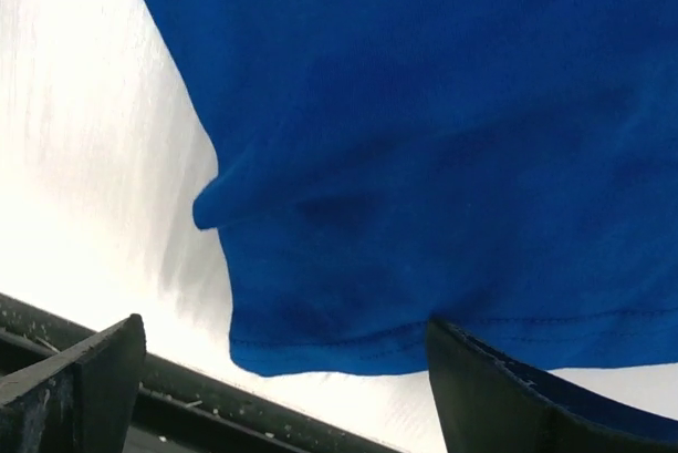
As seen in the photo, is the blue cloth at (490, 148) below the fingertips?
no
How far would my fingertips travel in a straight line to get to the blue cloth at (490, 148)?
8 centimetres
